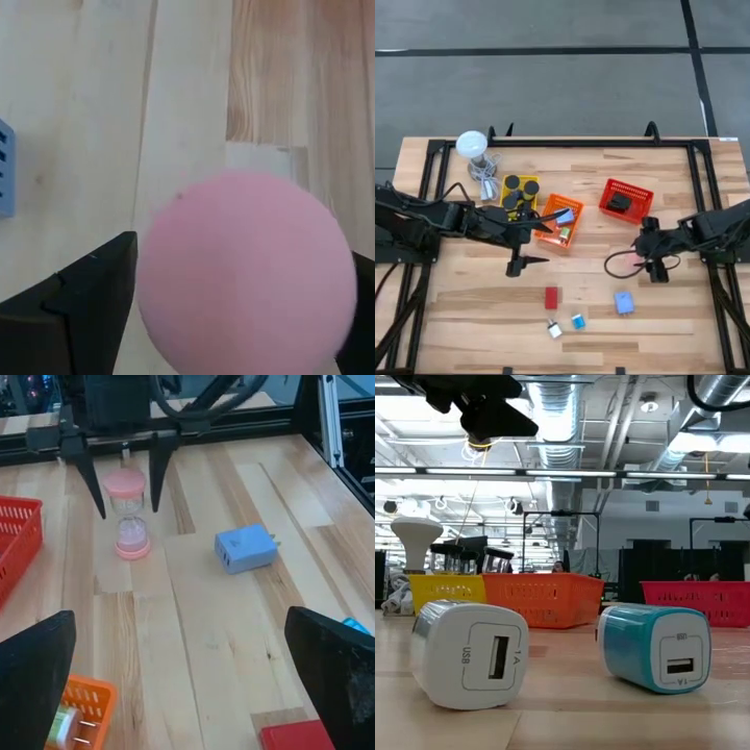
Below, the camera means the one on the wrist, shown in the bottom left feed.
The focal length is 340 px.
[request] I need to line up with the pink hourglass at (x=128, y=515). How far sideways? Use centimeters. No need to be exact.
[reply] 4 to the left
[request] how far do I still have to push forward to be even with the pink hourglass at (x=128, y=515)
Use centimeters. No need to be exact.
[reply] 27
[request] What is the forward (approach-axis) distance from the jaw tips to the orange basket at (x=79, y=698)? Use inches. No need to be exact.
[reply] 5
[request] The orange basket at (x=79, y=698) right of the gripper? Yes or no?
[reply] no
